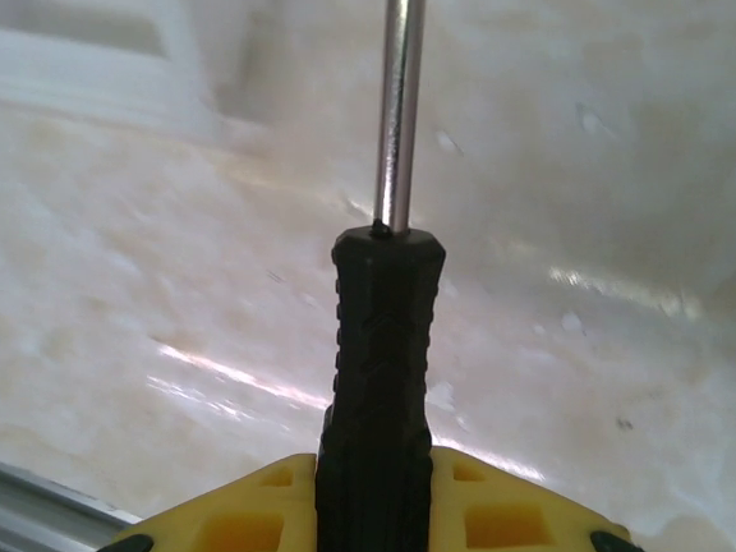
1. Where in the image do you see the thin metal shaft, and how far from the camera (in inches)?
(398, 106), 3 inches
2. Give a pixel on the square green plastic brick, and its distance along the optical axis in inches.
I can't answer that: there isn't a square green plastic brick in the photo.
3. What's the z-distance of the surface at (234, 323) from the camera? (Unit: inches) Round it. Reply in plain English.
The distance between the lens and the surface at (234, 323) is 8 inches.
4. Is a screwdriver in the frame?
yes
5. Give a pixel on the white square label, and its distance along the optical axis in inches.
I can't spot any white square label.
